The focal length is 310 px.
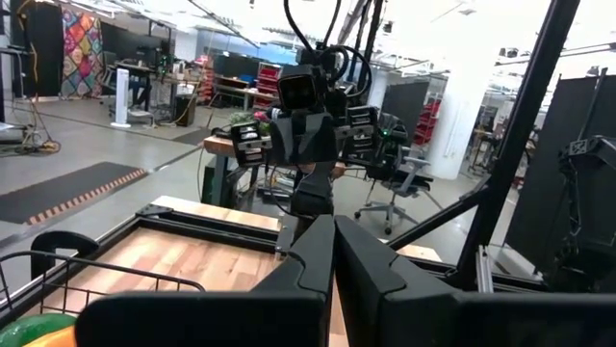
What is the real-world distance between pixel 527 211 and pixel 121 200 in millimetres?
3605

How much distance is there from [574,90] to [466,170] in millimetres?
3038

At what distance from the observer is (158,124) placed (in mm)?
5451

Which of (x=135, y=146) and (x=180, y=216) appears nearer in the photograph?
(x=180, y=216)

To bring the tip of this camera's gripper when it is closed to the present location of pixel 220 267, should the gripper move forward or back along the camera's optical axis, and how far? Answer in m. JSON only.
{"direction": "forward", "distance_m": 0.496}

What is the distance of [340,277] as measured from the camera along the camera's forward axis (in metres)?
0.090

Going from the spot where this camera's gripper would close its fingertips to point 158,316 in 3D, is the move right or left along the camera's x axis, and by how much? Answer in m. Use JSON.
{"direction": "left", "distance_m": 0.027}

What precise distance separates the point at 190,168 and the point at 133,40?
2.948 metres

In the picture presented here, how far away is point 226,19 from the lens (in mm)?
5197

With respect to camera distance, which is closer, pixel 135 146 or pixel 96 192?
pixel 96 192

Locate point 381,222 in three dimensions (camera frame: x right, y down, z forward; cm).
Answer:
(72.2, 46.5, 314.4)

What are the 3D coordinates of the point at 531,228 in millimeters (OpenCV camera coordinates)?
(1930, 460, 2684)

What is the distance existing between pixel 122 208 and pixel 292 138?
2.620 metres

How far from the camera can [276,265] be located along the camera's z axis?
0.652 metres

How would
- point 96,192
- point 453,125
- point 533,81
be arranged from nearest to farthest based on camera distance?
point 533,81
point 96,192
point 453,125

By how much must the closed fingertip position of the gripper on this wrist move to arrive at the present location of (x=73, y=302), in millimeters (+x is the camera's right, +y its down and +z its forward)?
(-353, 164, 337)

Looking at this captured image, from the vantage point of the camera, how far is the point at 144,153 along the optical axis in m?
4.028

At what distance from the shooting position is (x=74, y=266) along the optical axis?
0.503 m

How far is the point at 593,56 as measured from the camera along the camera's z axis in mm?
3420

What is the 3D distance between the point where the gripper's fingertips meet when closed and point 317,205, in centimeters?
54.5

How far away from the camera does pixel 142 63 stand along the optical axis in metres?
5.208

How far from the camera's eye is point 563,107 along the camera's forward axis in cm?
261.8

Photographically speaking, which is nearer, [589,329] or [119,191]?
[589,329]

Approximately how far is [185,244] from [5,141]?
4.003 metres

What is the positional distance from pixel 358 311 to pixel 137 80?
623.4 cm

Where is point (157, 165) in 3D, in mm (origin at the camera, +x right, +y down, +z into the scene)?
(-1811, -127, 3679)

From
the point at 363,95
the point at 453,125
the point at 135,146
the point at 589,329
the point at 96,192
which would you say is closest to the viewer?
the point at 589,329
